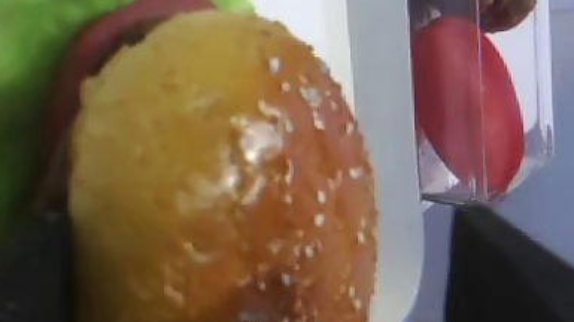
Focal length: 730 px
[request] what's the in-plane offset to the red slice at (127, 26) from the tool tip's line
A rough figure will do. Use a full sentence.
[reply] Pointing the fingers straight at the red slice at (127, 26) calls for a shift of 3 cm left and 4 cm up.
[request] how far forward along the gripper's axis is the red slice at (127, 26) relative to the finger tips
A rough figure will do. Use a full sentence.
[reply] The approach-axis offset between the TCP and the red slice at (127, 26) is 4 cm.
